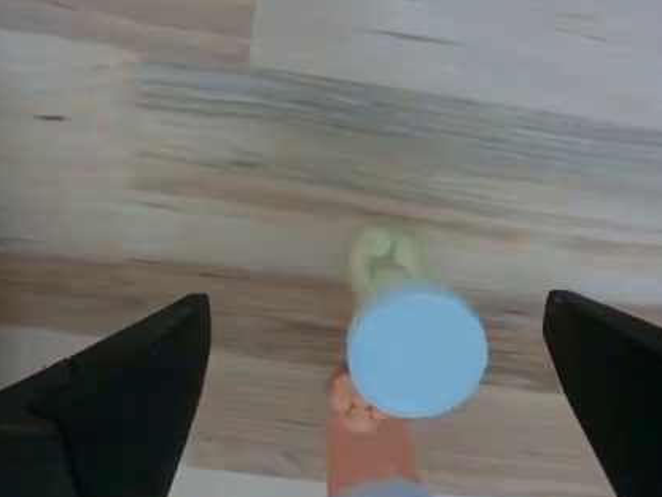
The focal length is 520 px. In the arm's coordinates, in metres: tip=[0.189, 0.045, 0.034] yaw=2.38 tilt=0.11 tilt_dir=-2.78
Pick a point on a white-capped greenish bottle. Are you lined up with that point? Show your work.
White-capped greenish bottle: pixel (414, 351)
Going straight down, the gripper lands at: (378, 316)
Offset right in the image ≈ 0.006 m
Offset up in the image ≈ -0.002 m
Image right, in the arm's axes = (cos(yaw), sin(yaw)) = (cos(2.38), sin(2.38)) = (-0.724, 0.690)
Image up, in the arm's axes = (-sin(yaw), cos(yaw)) = (-0.690, -0.724)
Move = offset right × image right + offset up × image up = 0.006 × (-0.724, 0.690) + (-0.002) × (-0.690, -0.724) = (-0.003, 0.006) m
Goal = tip + move = (0.189, 0.045) + (-0.003, 0.006) = (0.186, 0.051) m
Distance to move = √((-0.003)² + 0.006²) = 0.007 m
Lined up (within 0.02 m)? 0.007 < 0.02, so yes
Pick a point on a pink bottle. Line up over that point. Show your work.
Pink bottle: pixel (358, 443)
Going straight down, the gripper lands at: (378, 316)
Offset right in the image ≈ -0.002 m
Offset up in the image ≈ -0.045 m
Image right, in the arm's axes = (cos(yaw), sin(yaw)) = (cos(2.38), sin(2.38)) = (-0.724, 0.690)
Image up, in the arm's axes = (-sin(yaw), cos(yaw)) = (-0.690, -0.724)
Move = offset right × image right + offset up × image up = -0.002 × (-0.724, 0.690) + (-0.045) × (-0.690, -0.724) = (0.032, 0.031) m
Goal = tip + move = (0.189, 0.045) + (0.032, 0.031) = (0.221, 0.076) m
Distance to move = √(0.032² + 0.031²) = 0.045 m
Lined up to begin with (within 0.02 m)? 0.045 ≥ 0.02, so no
